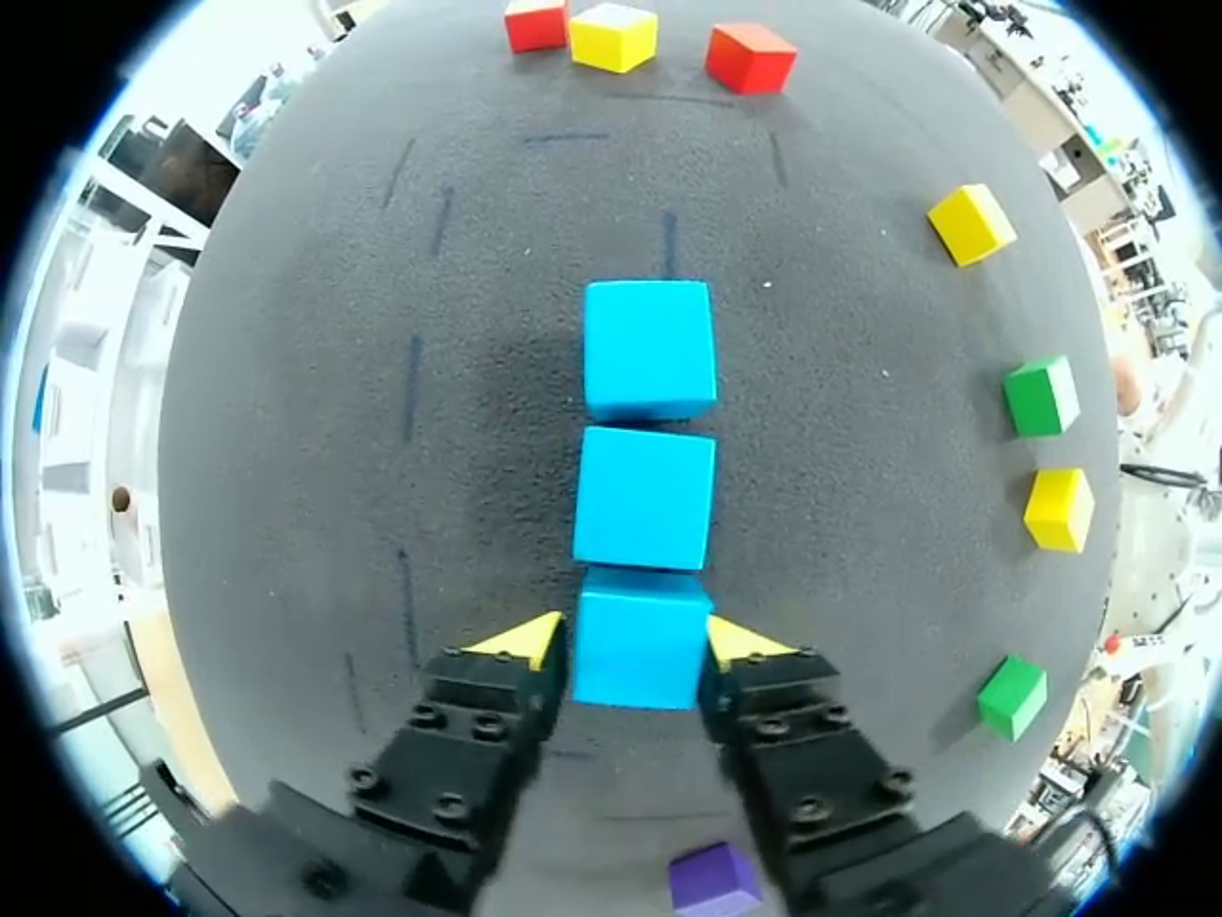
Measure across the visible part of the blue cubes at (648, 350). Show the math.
Physical span ≈ 3.0 cm
Opposite edges: (583, 350), (715, 350)
Span in pixels = 715 - 583 = 132 px
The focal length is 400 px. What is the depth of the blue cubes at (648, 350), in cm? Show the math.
Distance from the camera = focal length · physical span / span in pixels = 400 · 3.0 / 132 = 9.1 cm
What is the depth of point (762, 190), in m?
0.121
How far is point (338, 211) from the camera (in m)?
0.116
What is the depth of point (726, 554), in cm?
11.6
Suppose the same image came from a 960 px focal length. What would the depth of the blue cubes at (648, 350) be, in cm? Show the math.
Distance from the camera = focal length · physical span / span in pixels = 960 · 3.0 / 132 = 21.8 cm
